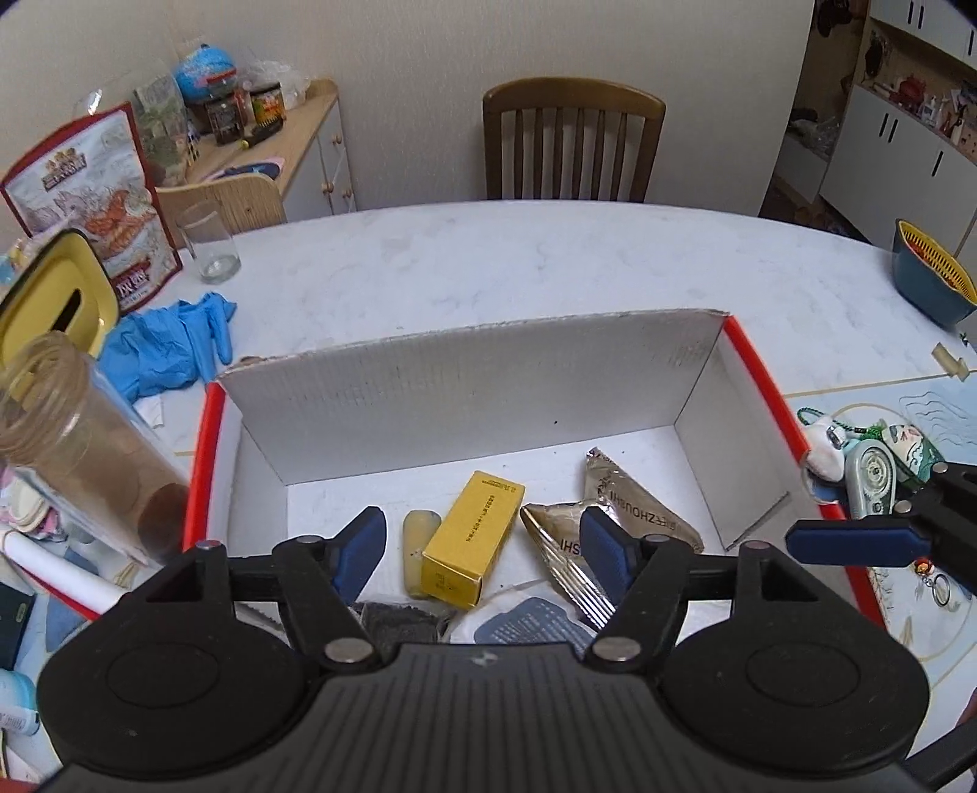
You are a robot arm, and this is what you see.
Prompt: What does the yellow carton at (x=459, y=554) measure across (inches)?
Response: 1.2 inches.

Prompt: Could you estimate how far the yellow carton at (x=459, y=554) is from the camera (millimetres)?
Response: 211 millimetres.

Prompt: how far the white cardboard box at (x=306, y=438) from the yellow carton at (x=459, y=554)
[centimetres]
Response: 11.1 centimetres.

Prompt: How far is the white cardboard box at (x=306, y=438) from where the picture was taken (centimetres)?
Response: 24.9 centimetres.

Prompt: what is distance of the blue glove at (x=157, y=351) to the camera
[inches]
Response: 12.5 inches.

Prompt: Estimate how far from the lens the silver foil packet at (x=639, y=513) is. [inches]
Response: 9.1 inches.

